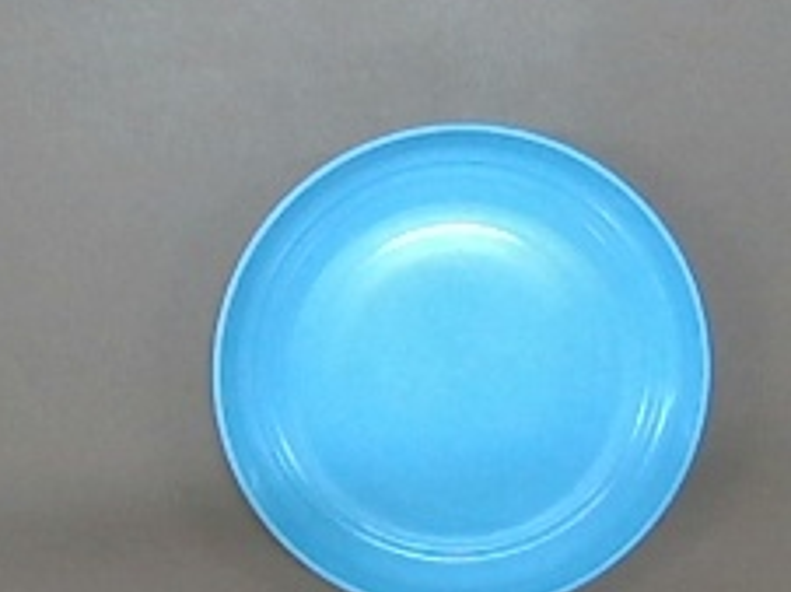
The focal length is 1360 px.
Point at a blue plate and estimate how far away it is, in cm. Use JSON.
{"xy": [463, 373], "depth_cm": 55.9}
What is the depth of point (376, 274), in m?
0.553
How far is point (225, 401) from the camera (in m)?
0.539
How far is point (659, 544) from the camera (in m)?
0.575
